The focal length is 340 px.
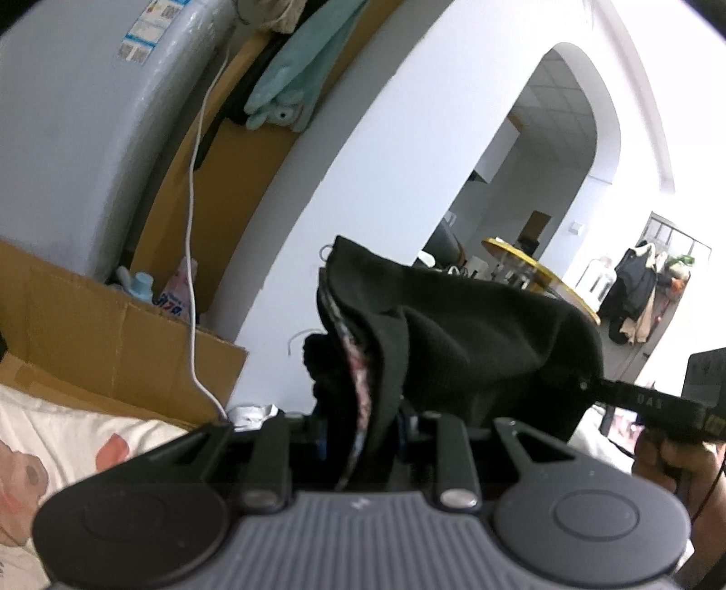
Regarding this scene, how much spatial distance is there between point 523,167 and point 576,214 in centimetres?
170.9

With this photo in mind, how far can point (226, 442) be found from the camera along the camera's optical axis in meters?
0.081

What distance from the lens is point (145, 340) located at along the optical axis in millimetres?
485

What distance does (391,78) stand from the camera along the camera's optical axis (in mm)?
422

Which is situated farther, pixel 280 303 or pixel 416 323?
pixel 280 303

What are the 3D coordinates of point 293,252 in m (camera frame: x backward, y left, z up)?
(-0.514, 0.103, 0.109)

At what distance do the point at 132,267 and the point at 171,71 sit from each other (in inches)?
19.85

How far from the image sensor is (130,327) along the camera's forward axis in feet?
1.530

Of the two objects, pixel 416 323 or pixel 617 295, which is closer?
pixel 416 323

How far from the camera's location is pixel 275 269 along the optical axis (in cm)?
51.7

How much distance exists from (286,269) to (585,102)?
9.122 ft

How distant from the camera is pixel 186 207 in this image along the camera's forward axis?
69.5cm

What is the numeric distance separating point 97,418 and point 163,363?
6.56 inches

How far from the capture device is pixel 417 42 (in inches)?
15.74

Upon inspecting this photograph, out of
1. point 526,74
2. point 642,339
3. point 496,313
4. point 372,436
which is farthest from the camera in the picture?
point 642,339

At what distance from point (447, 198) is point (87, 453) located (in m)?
0.756

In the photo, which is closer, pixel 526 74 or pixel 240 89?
pixel 526 74

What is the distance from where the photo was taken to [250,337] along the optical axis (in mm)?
558

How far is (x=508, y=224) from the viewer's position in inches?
130.06

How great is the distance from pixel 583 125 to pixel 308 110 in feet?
9.211

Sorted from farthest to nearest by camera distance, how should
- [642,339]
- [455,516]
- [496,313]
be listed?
1. [642,339]
2. [496,313]
3. [455,516]

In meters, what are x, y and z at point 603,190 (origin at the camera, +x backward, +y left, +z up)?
(-1.748, -1.690, 0.907)

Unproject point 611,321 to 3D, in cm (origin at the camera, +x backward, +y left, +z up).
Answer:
(-205.1, -193.1, 0.7)
